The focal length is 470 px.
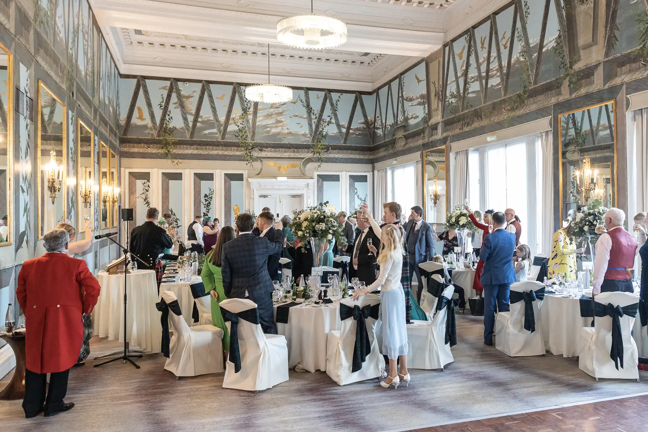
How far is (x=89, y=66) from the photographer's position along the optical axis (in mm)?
8945

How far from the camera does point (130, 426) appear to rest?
376 centimetres

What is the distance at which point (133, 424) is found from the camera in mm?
3807

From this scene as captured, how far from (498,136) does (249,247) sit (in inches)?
264

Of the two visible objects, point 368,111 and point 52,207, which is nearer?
point 52,207

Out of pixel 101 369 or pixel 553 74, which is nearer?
pixel 101 369

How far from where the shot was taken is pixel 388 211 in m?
5.36

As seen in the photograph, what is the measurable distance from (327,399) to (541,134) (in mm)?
6459

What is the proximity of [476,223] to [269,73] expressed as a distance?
8814 mm

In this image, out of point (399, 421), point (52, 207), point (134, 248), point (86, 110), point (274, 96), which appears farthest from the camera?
point (274, 96)

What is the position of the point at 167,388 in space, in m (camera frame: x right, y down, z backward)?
(-1.53, 1.70, -4.62)

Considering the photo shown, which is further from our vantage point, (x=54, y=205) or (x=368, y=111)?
(x=368, y=111)

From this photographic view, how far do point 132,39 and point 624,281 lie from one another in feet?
41.7

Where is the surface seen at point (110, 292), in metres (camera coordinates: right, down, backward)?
(-2.83, 1.02, -6.24)

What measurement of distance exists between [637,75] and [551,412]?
5.03 meters

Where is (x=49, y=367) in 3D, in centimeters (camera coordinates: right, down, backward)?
(-221, 122, -379)

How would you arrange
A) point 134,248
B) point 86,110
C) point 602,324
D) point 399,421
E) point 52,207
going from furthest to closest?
point 86,110 > point 134,248 > point 52,207 > point 602,324 > point 399,421

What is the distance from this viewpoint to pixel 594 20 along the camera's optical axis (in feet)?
23.5

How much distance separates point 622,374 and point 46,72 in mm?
7462

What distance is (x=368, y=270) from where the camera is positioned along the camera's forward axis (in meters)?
6.38

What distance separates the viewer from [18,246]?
4949 millimetres

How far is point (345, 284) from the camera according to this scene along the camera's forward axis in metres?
5.44

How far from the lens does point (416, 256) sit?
743cm
